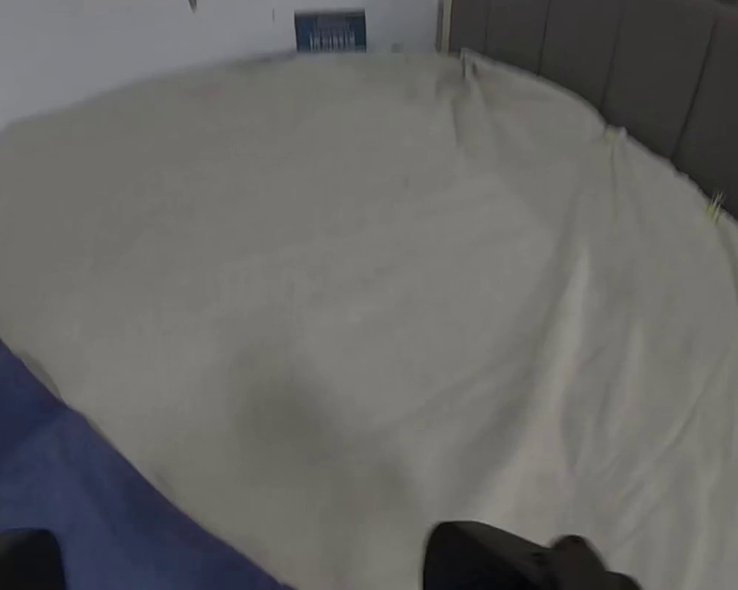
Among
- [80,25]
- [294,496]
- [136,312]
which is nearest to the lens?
[294,496]

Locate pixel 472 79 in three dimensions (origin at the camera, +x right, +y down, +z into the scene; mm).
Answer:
(192, -360, 653)

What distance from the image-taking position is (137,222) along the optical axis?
12.33 inches

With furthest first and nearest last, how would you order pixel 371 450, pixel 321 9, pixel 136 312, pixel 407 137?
pixel 321 9
pixel 407 137
pixel 136 312
pixel 371 450

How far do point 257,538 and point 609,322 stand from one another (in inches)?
10.93

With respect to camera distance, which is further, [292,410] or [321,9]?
[321,9]

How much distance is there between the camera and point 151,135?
44.5cm

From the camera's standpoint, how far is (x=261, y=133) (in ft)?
1.474

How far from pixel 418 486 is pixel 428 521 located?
0.061 feet

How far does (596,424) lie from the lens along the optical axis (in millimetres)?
230

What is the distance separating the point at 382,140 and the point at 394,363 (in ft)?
0.969

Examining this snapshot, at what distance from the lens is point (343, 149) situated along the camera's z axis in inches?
16.79

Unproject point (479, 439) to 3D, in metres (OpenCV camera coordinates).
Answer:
(0.062, 0.075, 0.215)

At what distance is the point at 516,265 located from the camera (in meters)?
0.320

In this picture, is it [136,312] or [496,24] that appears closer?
[136,312]

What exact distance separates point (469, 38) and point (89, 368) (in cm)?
95.5

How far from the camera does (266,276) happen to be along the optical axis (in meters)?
0.280

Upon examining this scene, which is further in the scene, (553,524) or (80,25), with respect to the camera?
(80,25)

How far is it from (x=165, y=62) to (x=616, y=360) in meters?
0.947

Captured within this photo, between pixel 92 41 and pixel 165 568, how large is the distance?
37.86 inches

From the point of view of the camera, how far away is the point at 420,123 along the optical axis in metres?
0.493

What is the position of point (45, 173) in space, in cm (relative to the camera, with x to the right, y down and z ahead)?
(-36.8, -15.9, 38.0)

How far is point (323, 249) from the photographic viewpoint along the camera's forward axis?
0.308 m
